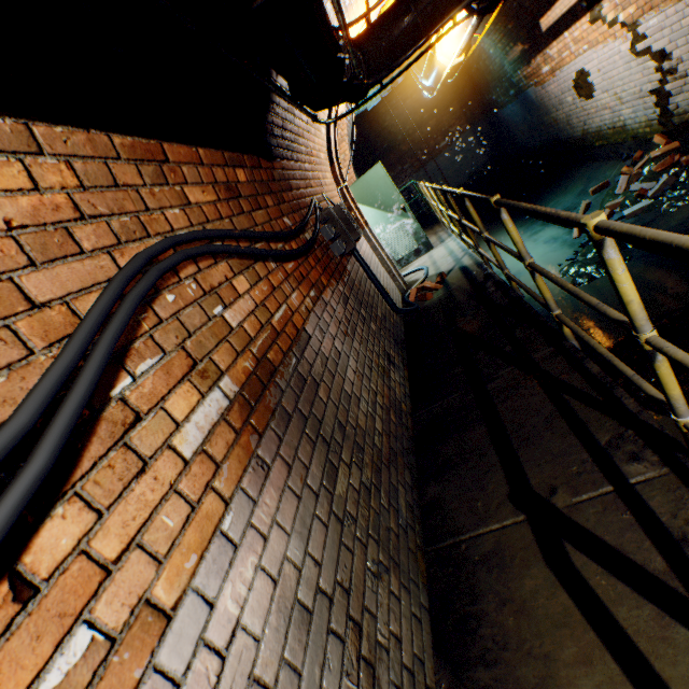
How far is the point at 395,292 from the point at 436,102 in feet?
32.8

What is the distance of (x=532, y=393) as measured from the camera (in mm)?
2451

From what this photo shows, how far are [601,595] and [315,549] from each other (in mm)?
1160

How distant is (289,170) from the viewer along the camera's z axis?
335 cm

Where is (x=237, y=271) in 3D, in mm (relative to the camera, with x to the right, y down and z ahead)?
(-548, -372, 1764)

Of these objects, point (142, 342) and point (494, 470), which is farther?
point (494, 470)

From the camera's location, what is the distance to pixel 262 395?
1.47m

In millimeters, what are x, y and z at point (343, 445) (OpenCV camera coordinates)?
(-3, 544, 1862)

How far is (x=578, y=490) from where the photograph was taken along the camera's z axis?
174 cm

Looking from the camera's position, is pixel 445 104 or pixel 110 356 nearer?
pixel 110 356

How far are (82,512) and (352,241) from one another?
3.58m

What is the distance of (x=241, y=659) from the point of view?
34.6 inches

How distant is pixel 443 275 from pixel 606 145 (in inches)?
179

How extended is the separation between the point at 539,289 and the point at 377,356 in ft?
4.61

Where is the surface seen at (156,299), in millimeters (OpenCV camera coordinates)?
(-652, -155, 1195)

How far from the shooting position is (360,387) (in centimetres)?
247

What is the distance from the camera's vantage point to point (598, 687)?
1195 mm

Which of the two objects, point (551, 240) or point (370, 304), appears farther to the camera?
point (551, 240)

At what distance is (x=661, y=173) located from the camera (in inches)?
202

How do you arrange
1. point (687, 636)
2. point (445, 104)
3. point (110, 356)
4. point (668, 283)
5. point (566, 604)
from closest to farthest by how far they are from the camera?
point (110, 356), point (687, 636), point (566, 604), point (668, 283), point (445, 104)

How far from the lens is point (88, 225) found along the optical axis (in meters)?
1.06

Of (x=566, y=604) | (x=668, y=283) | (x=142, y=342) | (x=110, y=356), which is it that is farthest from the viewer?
(x=668, y=283)

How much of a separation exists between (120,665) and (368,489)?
4.29 feet
